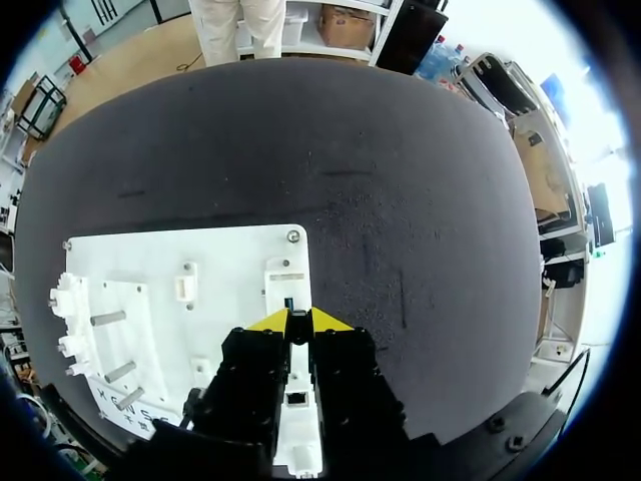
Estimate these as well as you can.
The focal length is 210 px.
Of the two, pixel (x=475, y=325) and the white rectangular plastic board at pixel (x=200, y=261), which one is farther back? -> Pixel (x=475, y=325)
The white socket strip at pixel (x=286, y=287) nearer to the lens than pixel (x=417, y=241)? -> Yes
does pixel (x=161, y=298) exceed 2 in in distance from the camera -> Yes
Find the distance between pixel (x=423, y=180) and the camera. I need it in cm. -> 19.3 cm
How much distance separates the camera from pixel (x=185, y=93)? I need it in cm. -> 18.1 cm
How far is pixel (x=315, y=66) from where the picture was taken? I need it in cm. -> 20.7 cm
